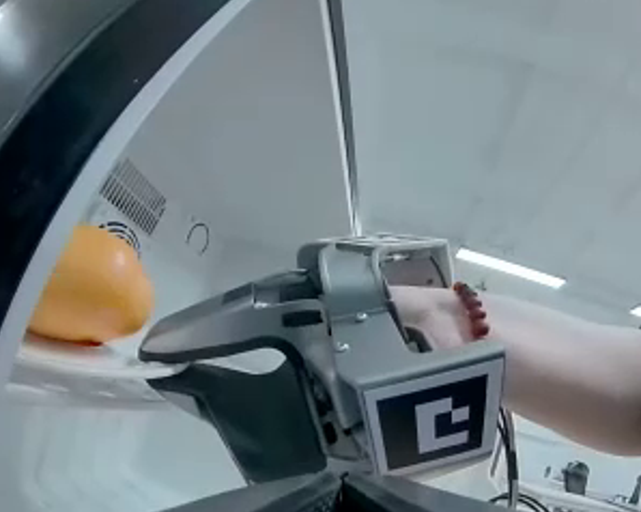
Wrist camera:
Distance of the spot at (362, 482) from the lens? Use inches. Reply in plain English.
In camera coordinates, the spot at (362, 482) has a depth of 3.4 inches.
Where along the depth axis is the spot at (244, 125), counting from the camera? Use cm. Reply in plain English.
The spot at (244, 125) has a depth from the camera of 27.8 centimetres.
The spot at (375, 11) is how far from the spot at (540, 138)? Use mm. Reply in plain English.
The spot at (540, 138) and the spot at (375, 11) are 1859 millimetres apart.
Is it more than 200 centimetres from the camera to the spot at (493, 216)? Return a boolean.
True
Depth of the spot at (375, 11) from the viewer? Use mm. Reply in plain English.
The spot at (375, 11) is at a depth of 2337 millimetres.
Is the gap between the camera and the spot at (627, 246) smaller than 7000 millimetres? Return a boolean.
True
